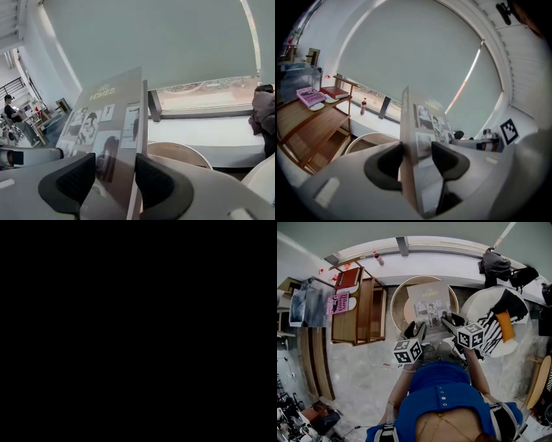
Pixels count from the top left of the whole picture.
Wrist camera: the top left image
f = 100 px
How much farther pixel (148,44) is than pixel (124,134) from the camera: 484 millimeters.
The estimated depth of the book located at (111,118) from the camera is 128 millimeters.
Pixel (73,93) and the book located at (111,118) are 1320 millimeters apart.
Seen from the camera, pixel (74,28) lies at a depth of 681 millimeters.
